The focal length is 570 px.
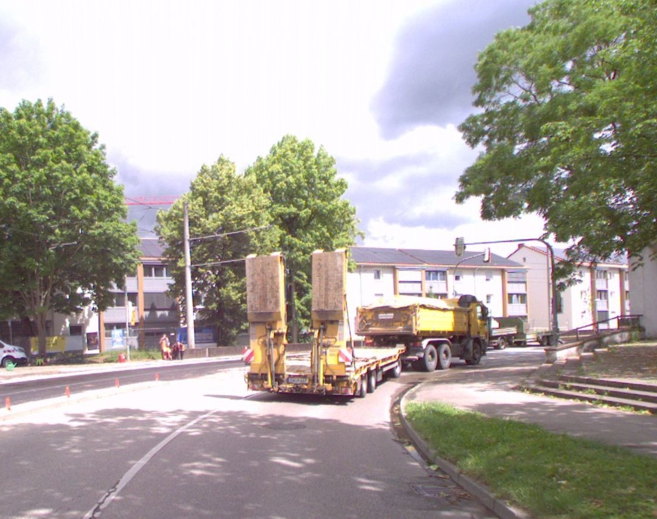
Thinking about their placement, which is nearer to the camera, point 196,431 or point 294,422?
point 196,431

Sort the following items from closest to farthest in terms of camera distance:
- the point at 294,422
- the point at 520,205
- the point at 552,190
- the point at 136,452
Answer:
1. the point at 136,452
2. the point at 294,422
3. the point at 552,190
4. the point at 520,205

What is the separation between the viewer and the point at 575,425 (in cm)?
916

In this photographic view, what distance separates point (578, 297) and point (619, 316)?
58.6 metres

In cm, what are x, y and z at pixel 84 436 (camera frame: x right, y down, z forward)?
(-375, 267, 791)

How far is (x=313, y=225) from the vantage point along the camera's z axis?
48.0 metres

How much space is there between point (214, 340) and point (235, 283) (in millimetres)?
4904

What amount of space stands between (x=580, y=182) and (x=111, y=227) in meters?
19.7

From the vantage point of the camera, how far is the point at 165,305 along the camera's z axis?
4852cm

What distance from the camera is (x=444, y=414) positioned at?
10094 mm

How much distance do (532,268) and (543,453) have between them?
80.8m

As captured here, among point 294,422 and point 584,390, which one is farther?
point 584,390

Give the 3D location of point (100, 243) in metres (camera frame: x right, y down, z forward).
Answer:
(-11.48, -0.94, 27.03)

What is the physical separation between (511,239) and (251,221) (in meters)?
17.0

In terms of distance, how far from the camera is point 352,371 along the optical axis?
43.1ft

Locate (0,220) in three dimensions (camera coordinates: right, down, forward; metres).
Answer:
(-18.22, -2.42, 28.74)

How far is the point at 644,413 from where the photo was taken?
1042cm

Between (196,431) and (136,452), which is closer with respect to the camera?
(136,452)

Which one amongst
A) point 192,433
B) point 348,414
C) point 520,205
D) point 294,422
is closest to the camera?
point 192,433

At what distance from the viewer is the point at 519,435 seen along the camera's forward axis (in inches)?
306

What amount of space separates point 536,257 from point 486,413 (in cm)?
7725

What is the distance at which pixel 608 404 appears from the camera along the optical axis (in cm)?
1146

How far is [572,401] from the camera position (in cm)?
1201
